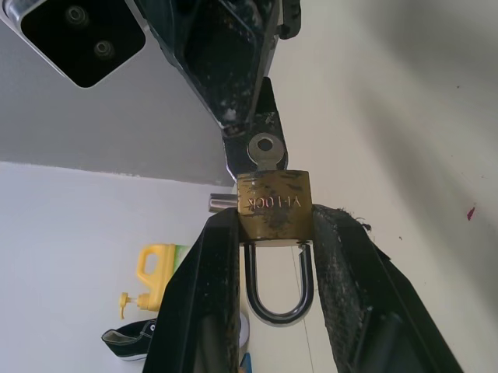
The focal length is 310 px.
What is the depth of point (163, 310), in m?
0.06
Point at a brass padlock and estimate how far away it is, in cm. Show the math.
Position in the image: (274, 205)
Edge pixels: (237, 205), (311, 205)
Size in the image = 311 - 237 = 74 px
Real size ≈ 2.3 cm
Depth = focal length × real size / size in the image = 310 × 2.3 / 74 = 9.6 cm
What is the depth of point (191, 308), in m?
0.06
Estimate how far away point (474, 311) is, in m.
0.15
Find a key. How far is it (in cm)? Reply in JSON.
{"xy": [264, 150], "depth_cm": 11.4}
